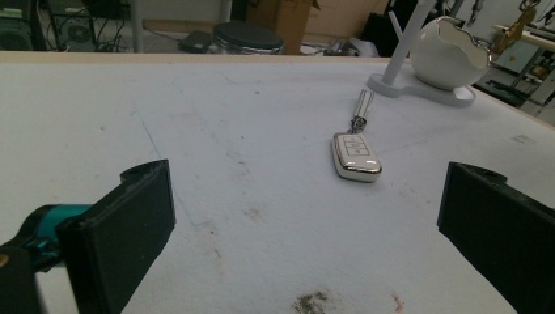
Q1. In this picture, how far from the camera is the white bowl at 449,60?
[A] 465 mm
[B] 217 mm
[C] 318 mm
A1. A

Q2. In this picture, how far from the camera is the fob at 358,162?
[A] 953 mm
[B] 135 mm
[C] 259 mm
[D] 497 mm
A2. C

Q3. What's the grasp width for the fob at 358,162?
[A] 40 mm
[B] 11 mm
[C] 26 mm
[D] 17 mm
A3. A

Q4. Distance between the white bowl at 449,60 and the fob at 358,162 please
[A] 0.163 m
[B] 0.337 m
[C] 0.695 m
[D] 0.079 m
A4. B

